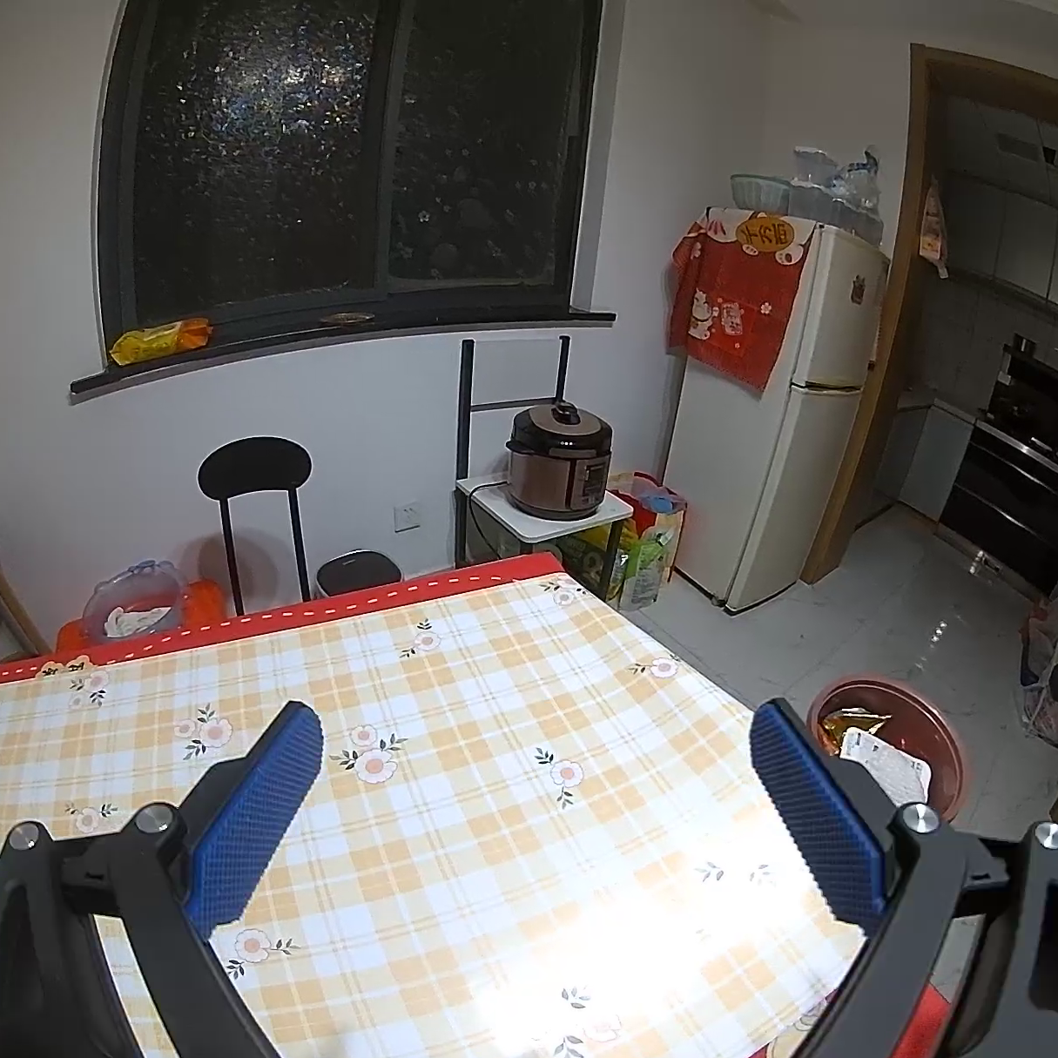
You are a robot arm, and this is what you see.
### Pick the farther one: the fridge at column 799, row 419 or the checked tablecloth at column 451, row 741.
The fridge.

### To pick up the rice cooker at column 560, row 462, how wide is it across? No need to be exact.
Approximately 269 mm.

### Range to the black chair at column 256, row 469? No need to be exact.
Approximately 977 mm.

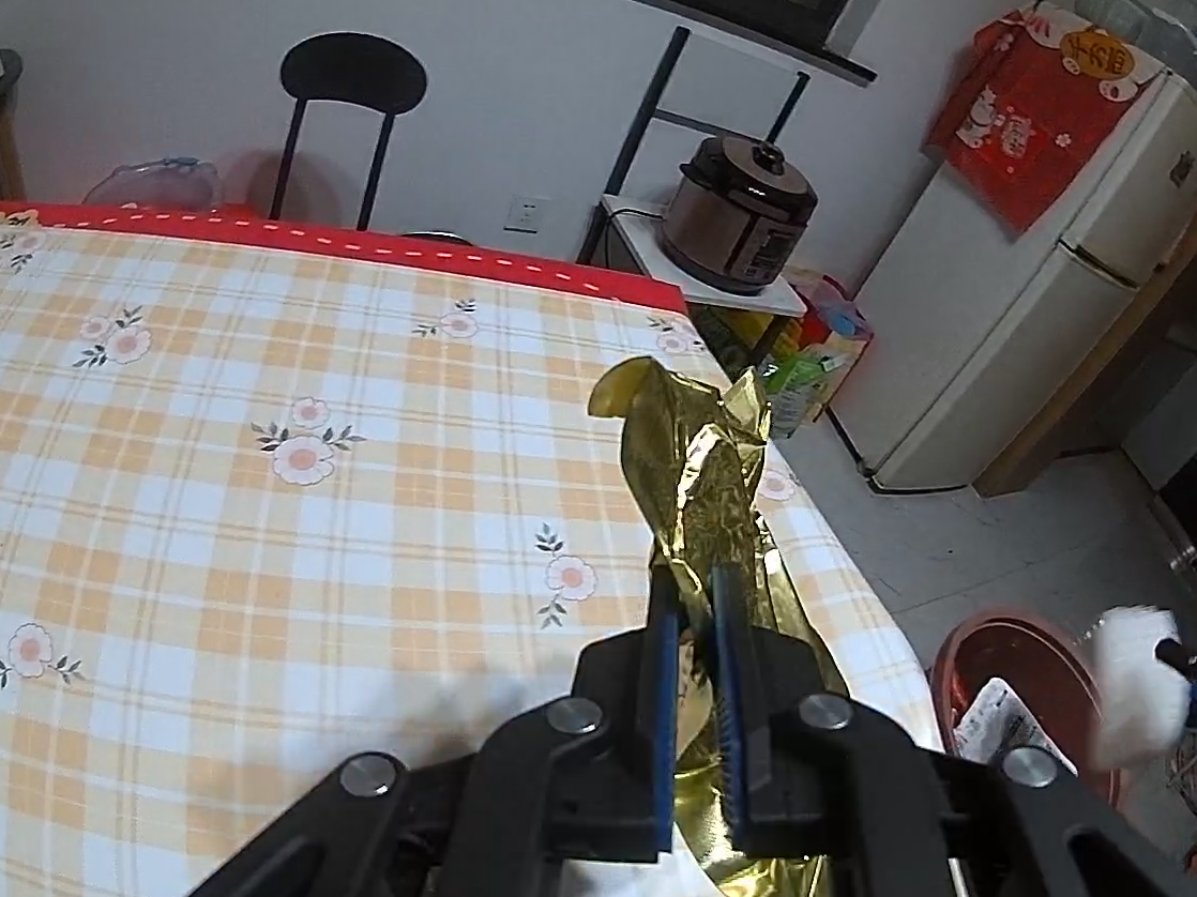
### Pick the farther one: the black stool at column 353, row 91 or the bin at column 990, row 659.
The black stool.

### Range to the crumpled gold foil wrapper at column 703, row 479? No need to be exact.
Approximately 127 mm.

